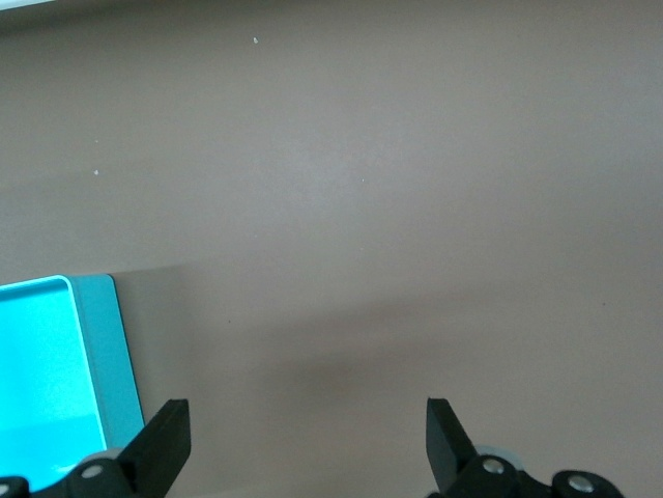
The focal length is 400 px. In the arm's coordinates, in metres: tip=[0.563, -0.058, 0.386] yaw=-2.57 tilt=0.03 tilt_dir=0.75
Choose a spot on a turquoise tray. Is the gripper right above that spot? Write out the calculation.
Turquoise tray: at (104, 341)
Going straight down, the gripper lands at: (334, 272)
Gap right in the image ~ -0.295 m
Gap up in the image ~ -0.076 m
Image right, in the arm's axes = (cos(yaw), sin(yaw)) = (cos(-2.57), sin(-2.57)) = (-0.841, -0.541)
Image up, in the arm's axes = (-sin(yaw), cos(yaw)) = (0.541, -0.841)
Move = gap right * image right + gap up * image up = -0.295 * (-0.841, -0.541) + (-0.076) * (0.541, -0.841) = (0.207, 0.224) m
Goal = tip + move = (0.563, -0.058) + (0.207, 0.224) = (0.770, 0.166) m
Distance to move = sqrt(0.207**2 + 0.224**2) = 0.305 m
Lined up (within 0.02 m)? 0.305 >= 0.02, so no
